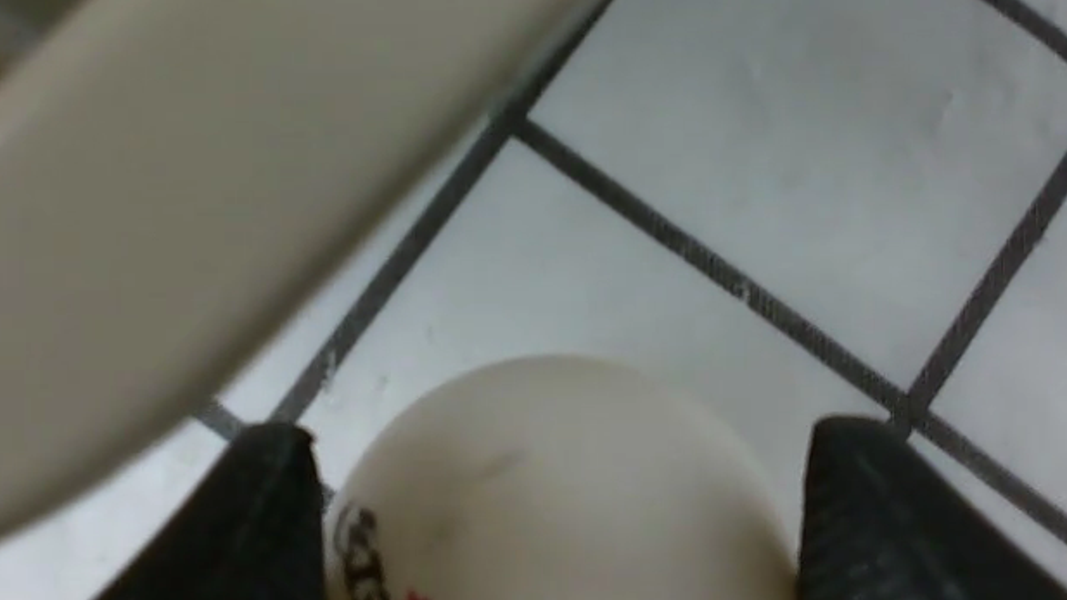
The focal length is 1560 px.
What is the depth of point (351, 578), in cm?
10.6
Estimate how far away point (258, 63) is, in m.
0.06
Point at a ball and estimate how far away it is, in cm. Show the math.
Location: (562, 568)
Edges: (329, 543), (789, 543)
Span in pixels = 789 - 329 = 460 px
Real span ≈ 3.2 cm
Depth = focal length × real span / span in pixels = 1560 × 3.2 / 460 = 10.9 cm
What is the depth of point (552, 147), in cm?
15.1
